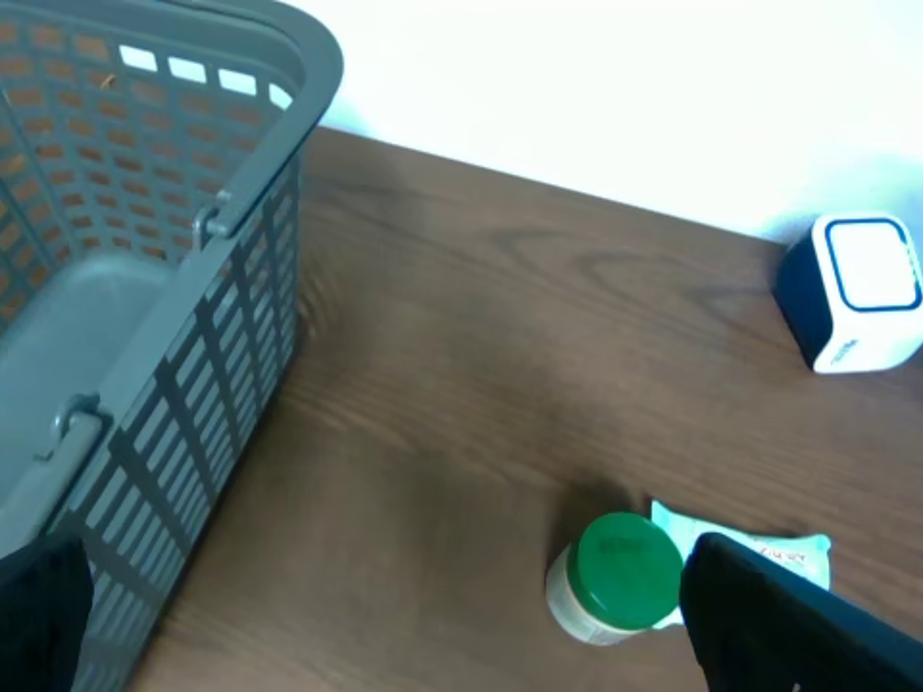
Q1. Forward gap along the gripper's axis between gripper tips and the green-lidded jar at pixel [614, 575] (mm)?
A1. Roughly 204 mm.

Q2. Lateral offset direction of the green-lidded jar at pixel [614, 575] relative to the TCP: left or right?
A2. Right.

